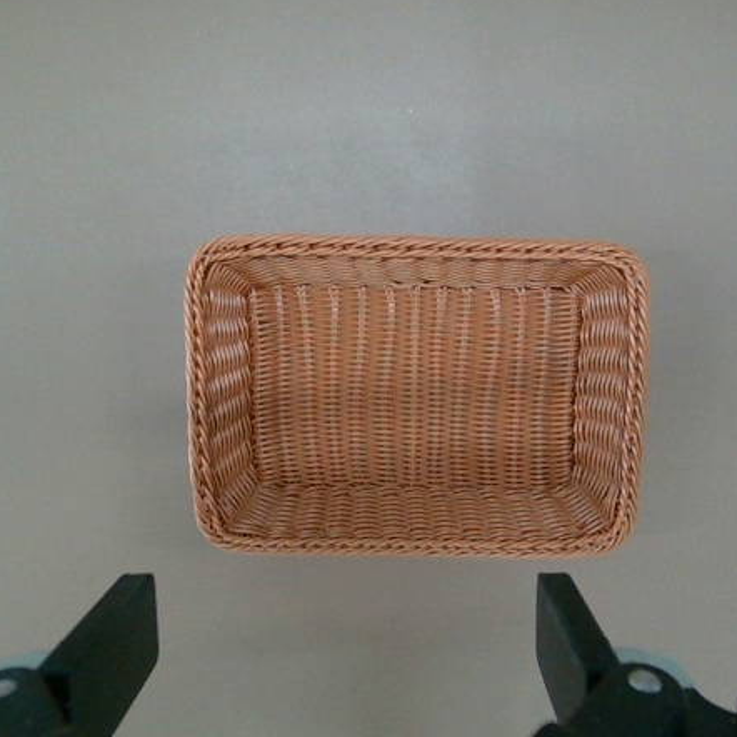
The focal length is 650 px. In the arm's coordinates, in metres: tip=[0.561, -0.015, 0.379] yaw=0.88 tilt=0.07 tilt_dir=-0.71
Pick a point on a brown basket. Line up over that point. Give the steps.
Brown basket: pixel (416, 254)
Going straight down, the gripper lands at: (377, 345)
Error right in the image ≈ 0.031 m
Error up in the image ≈ 0.077 m
Image right, in the arm's axes = (cos(yaw), sin(yaw)) = (cos(0.88), sin(0.88)) = (0.637, 0.771)
Image up, in the arm's axes = (-sin(yaw), cos(yaw)) = (-0.771, 0.637)
Move = error right * image right + error up * image up = 0.031 * (0.637, 0.771) + 0.077 * (-0.771, 0.637) = (-0.040, 0.073) m
Target = tip + move = (0.561, -0.015) + (-0.040, 0.073) = (0.521, 0.058) m
Length of the move = sqrt((-0.040)^2 + 0.073^2) = 0.083 m
Lined up to begin with (within 0.02 m)? 0.083 >= 0.02, so no
